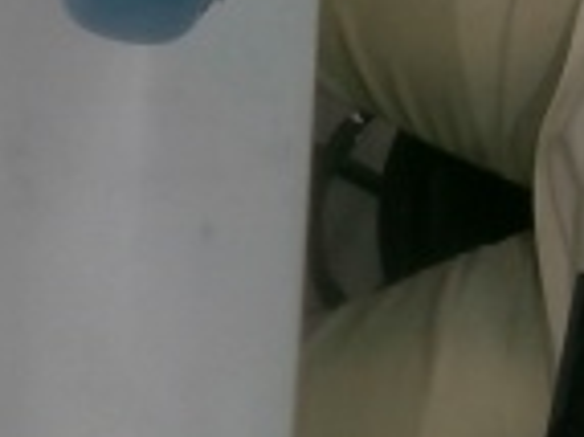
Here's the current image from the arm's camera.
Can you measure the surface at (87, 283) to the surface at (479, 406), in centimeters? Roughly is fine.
26

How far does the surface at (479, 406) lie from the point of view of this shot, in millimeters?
529

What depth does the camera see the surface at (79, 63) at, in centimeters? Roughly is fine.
37

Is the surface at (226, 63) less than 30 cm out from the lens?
No.

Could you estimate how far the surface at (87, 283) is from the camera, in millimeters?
372

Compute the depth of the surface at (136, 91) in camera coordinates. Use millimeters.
376

